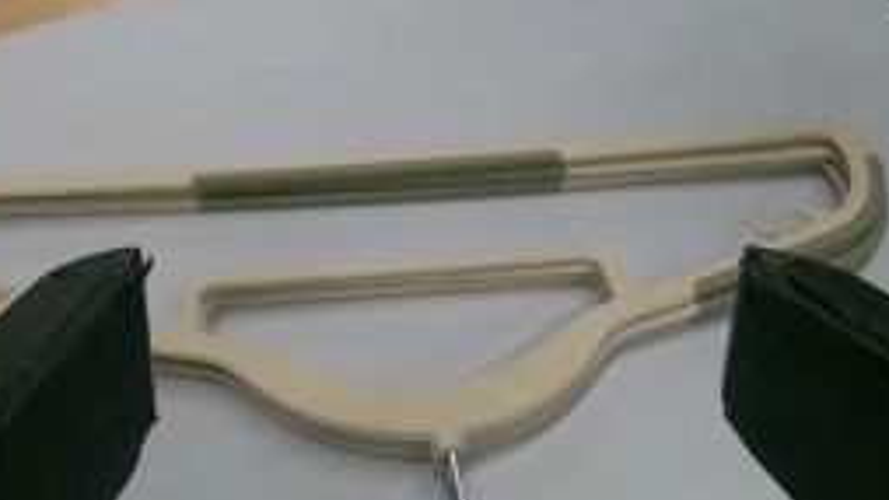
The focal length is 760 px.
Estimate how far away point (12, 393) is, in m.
0.066
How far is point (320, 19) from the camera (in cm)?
40.6
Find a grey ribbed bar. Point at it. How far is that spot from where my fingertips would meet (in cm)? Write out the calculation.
Where the fingertips would meet: pixel (426, 298), depth ≈ 11.4 cm
Grey ribbed bar: pixel (470, 176), depth ≈ 31.6 cm
Ahead = object depth - fingertip depth = 31.6 - 11.4 = 20.2 cm
Right of the fingertips ≈ 3.6 cm
Down from the fingertips ≈ -3.7 cm
Straight-line distance = √(ahead² + right² + down²) = √(20.2² + 3.6² + (-3.7)²) = 20.8 cm
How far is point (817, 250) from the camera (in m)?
0.293
